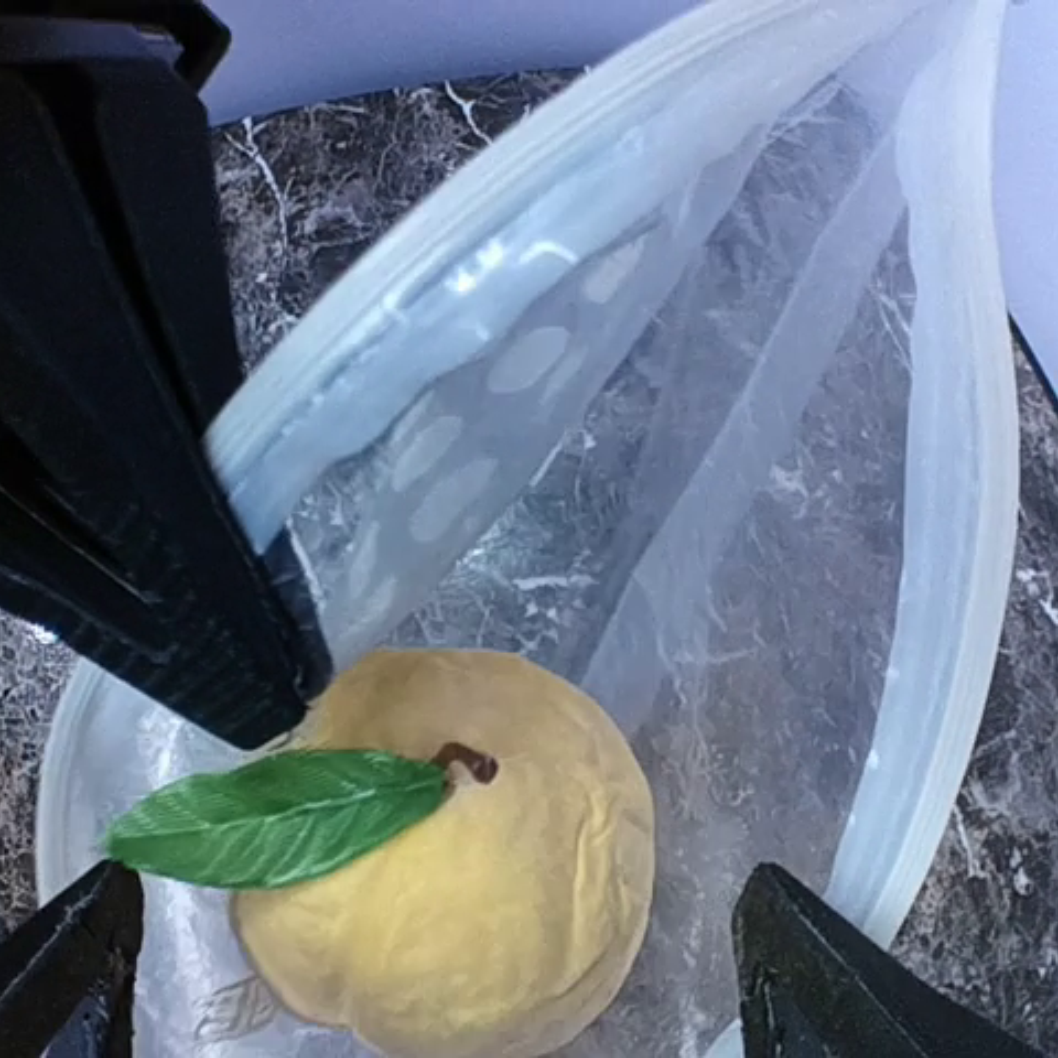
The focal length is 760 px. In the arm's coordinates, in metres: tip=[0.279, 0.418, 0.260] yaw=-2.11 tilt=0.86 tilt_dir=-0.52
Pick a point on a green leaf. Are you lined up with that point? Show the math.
Green leaf: pixel (300, 816)
Spot straight below the gripper: (440, 913)
Gap right in the image ≈ -0.017 m
Gap up in the image ≈ 0.013 m
Image right, in the arm's axes = (cos(yaw), sin(yaw)) = (cos(-2.11), sin(-2.11)) = (-0.513, -0.858)
Image up, in the arm's axes = (-sin(yaw), cos(yaw)) = (0.858, -0.513)
Move = gap right × image right + gap up × image up = -0.017 × (-0.513, -0.858) + 0.013 × (0.858, -0.513) = (0.020, 0.008) m
New position = tip + move = (0.279, 0.418) + (0.020, 0.008) = (0.299, 0.426) m
Length of the move = √(0.020² + 0.008²) = 0.022 m
Lined up (within 0.02 m)? 0.022 ≥ 0.02, so no
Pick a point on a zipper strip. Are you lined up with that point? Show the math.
Zipper strip: pixel (481, 265)
Spot straight below the gripper: (440, 913)
Gap right in the image ≈ 0.006 m
Gap up in the image ≈ 0.058 m
Image right, in the arm's axes = (cos(yaw), sin(yaw)) = (cos(-2.11), sin(-2.11)) = (-0.513, -0.858)
Image up, in the arm's axes = (-sin(yaw), cos(yaw)) = (0.858, -0.513)
Move = gap right × image right + gap up × image up = 0.006 × (-0.513, -0.858) + 0.058 × (0.858, -0.513) = (0.047, -0.035) m
New position = tip + move = (0.279, 0.418) + (0.047, -0.035) = (0.326, 0.383) m
Length of the move = √(0.047² + (-0.035)²) = 0.059 m
Lined up (within 0.02 m)? 0.059 ≥ 0.02, so no
